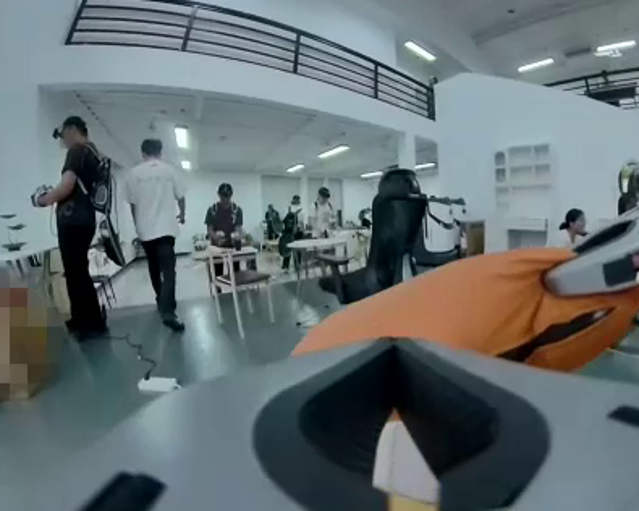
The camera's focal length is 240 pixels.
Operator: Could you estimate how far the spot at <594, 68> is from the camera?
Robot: roughly 2836 mm
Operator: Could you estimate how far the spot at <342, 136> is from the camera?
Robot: roughly 4509 mm
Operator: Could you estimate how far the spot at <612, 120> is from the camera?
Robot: roughly 1359 mm
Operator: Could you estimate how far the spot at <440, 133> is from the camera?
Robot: roughly 3978 mm
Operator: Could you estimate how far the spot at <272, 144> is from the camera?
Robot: roughly 4986 mm
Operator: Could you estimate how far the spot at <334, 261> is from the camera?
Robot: roughly 1396 mm
